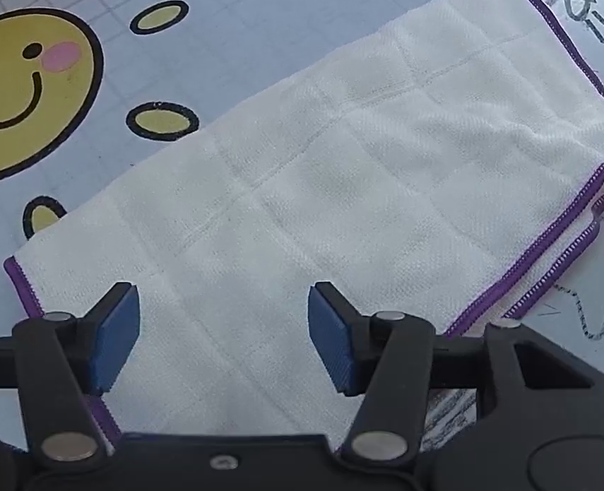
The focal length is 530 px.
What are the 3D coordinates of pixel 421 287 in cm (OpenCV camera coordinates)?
(4.5, 1.6, 19.3)

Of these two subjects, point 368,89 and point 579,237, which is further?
point 368,89

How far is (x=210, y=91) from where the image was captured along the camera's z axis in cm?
23.2

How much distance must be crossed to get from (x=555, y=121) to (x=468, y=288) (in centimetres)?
9.9

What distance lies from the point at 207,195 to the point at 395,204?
0.075 meters

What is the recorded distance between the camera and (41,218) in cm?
20.2

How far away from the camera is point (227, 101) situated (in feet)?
0.753

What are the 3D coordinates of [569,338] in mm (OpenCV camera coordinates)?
(110, 41, 194)

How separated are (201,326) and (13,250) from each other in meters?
0.087

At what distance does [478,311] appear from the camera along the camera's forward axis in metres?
0.185

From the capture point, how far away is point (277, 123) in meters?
0.213

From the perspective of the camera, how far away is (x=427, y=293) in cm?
19.1

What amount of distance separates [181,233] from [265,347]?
5.3 centimetres

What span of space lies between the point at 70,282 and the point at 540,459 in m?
0.170

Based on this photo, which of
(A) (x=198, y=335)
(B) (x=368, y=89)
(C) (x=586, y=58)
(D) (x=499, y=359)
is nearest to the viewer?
(D) (x=499, y=359)

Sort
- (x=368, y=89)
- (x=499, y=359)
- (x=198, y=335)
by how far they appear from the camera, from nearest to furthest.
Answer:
(x=499, y=359) < (x=198, y=335) < (x=368, y=89)

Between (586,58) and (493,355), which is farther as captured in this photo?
(586,58)

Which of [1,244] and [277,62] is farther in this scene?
[277,62]

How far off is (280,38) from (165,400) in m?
0.176

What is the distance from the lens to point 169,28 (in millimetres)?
246

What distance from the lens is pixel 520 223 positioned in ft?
0.658

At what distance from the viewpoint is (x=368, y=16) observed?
0.254 metres

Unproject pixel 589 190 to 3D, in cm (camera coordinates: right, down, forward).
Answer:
(12.4, -1.9, 20.1)
